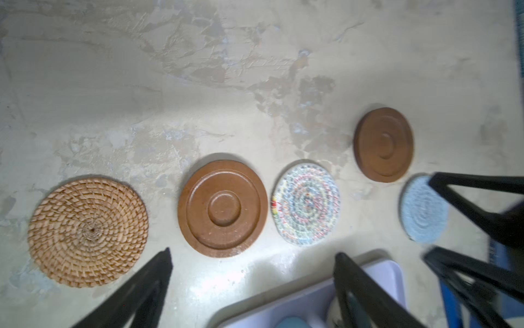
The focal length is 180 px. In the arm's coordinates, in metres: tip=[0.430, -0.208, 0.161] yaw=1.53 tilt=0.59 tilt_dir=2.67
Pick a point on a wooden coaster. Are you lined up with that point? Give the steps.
Wooden coaster: pixel (222, 208)
Where the gripper would land: (225, 211)
Error right in the picture ~ -0.004 m
Error up in the picture ~ 0.002 m
Picture right, in the arm's axes = (cos(yaw), sin(yaw)) = (cos(1.53), sin(1.53)) = (0.041, 0.999)
Picture up, in the arm's axes = (-sin(yaw), cos(yaw)) = (-0.999, 0.041)
Move = error right * picture right + error up * picture up = -0.004 * (0.041, 0.999) + 0.002 * (-0.999, 0.041) = (-0.002, -0.004) m
Target = tip + move = (0.430, -0.208) + (-0.002, -0.004) = (0.428, -0.212) m
Length of the move = sqrt((-0.002)**2 + (-0.004)**2) = 0.004 m
Lined up (within 0.02 m)? 0.004 < 0.02, so yes
